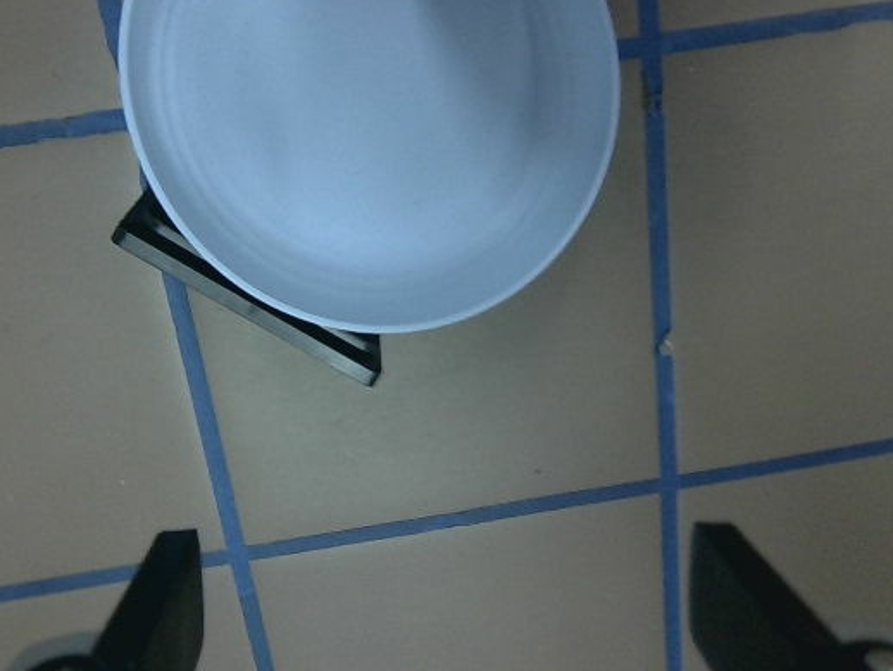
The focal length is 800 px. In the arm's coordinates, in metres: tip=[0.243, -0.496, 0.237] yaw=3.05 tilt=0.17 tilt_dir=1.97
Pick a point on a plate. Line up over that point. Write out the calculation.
Plate: at (369, 50)
Going straight down, the gripper lands at: (371, 279)
Error right in the picture ≈ 0.004 m
Error up in the picture ≈ 0.095 m
Picture right, in the arm's axes = (cos(yaw), sin(yaw)) = (cos(3.05), sin(3.05)) = (-0.996, 0.091)
Picture up, in the arm's axes = (-sin(yaw), cos(yaw)) = (-0.091, -0.996)
Move = error right × picture right + error up × picture up = 0.004 × (-0.996, 0.091) + 0.095 × (-0.091, -0.996) = (-0.013, -0.094) m
New position = tip + move = (0.243, -0.496) + (-0.013, -0.094) = (0.230, -0.590) m
Distance to move = √((-0.013)² + (-0.094)²) = 0.095 m
Already lined up (within 0.02 m)? 0.095 ≥ 0.02, so no
